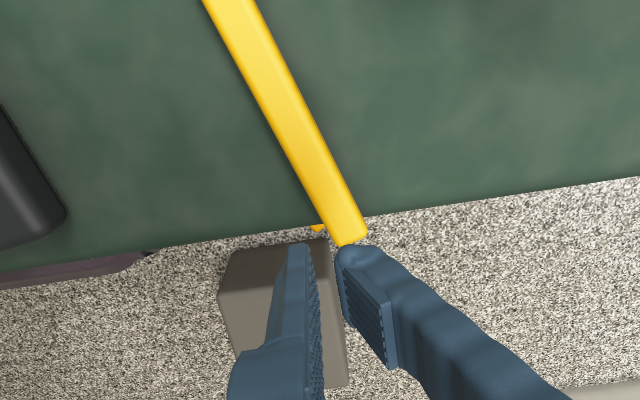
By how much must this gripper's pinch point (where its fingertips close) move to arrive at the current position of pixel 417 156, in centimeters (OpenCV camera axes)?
(6.9, -6.6, 7.4)

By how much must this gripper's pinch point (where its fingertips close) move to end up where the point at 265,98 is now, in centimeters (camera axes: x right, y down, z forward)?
(-3.0, -9.7, 4.0)

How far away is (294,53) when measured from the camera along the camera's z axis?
24.7 centimetres

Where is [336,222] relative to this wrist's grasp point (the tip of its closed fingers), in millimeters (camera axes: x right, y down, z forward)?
(14, -21, 73)

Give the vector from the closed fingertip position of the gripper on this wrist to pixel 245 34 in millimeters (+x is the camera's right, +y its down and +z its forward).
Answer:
(-40, -129, 26)

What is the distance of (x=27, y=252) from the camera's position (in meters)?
0.302

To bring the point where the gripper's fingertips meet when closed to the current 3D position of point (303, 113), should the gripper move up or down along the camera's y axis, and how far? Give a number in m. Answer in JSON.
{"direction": "up", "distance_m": 0.089}

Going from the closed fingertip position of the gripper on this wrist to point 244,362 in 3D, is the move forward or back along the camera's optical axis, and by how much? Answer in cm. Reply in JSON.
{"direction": "back", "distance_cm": 7.9}

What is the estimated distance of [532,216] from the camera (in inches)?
43.95

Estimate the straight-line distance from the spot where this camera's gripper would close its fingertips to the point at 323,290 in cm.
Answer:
76.4

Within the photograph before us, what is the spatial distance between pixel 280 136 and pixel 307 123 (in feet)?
0.061

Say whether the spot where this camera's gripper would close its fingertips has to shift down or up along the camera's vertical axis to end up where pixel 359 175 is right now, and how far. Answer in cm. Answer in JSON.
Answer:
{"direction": "up", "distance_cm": 5.3}

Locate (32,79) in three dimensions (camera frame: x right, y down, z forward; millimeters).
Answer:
(-181, -76, 252)

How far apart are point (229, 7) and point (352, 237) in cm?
16.1

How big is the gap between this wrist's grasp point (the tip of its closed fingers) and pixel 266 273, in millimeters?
824

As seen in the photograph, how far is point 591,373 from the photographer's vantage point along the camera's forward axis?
1350 mm

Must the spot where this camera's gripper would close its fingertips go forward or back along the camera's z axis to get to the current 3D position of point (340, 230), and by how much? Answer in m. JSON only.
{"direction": "forward", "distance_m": 0.075}

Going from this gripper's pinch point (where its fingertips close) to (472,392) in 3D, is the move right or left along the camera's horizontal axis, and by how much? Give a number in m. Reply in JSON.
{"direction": "right", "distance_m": 0.044}

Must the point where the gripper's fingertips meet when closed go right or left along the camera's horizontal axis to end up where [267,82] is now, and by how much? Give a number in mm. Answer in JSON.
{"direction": "left", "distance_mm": 29}
